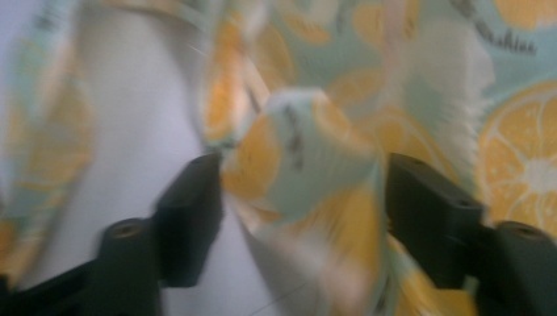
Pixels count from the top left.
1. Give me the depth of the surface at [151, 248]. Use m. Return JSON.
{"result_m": 0.061}
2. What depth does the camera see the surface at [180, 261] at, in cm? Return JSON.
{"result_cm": 7.1}
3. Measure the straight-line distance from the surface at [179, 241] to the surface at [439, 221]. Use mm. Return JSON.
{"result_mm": 68}
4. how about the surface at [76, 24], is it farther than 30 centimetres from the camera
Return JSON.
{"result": false}
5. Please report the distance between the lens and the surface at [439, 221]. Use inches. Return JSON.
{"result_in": 3.0}
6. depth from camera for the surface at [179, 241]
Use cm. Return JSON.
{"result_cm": 7.0}
